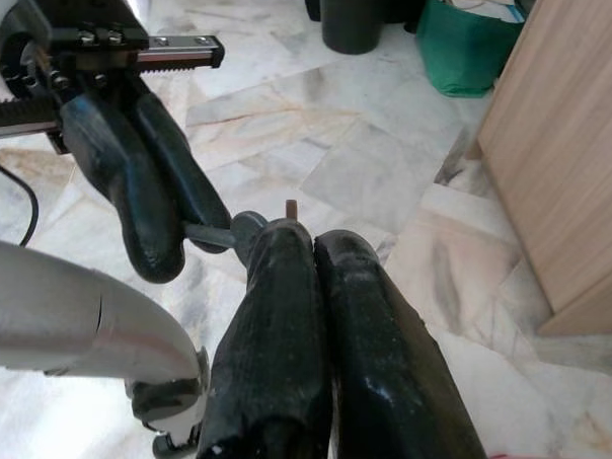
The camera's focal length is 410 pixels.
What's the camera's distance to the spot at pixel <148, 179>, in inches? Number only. 6.0
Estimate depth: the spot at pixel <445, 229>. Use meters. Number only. 1.077
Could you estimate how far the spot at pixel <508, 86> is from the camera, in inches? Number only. 38.3
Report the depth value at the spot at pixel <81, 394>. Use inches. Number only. 32.9
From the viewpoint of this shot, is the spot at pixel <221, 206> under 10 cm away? no
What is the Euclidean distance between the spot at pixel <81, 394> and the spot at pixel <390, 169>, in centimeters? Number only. 94.9
